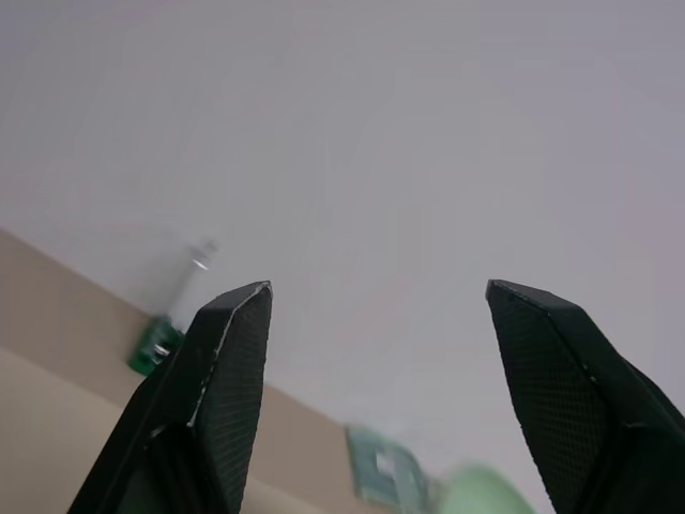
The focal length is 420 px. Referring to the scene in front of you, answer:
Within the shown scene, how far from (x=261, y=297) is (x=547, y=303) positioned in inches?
2.30

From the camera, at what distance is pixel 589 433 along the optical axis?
0.206 ft

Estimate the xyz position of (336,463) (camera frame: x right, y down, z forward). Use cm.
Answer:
(-1.0, 29.3, 60.0)

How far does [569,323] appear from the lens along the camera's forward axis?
7.3 centimetres

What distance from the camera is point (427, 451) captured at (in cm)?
71.0

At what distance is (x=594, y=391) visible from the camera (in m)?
0.06

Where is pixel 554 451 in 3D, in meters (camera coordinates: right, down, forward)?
(0.036, 0.033, 0.072)

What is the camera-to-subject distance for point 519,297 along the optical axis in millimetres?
86

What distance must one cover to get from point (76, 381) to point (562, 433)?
17.94 inches

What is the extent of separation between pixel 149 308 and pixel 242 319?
562 mm

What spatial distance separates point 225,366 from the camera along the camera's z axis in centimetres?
6.8

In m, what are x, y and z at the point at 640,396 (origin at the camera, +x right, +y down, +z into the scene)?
(0.043, 0.020, 0.060)

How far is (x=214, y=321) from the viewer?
0.07 metres

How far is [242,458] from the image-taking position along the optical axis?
76 millimetres

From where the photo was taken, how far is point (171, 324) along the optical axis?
56.4 cm
